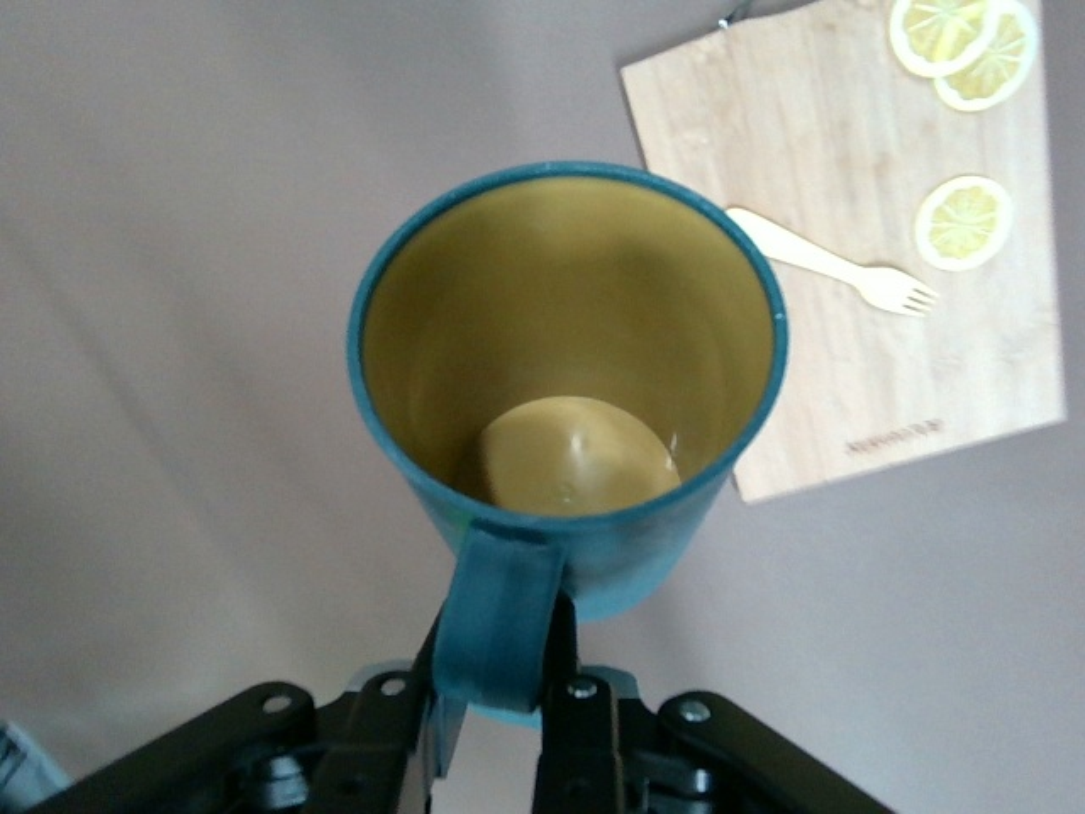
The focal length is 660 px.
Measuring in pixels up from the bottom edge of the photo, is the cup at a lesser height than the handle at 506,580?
No
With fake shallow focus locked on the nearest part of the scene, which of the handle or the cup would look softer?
The cup
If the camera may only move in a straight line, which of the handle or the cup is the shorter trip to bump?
The handle
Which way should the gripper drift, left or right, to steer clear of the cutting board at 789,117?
Left
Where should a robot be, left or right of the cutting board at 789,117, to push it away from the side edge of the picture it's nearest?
Right
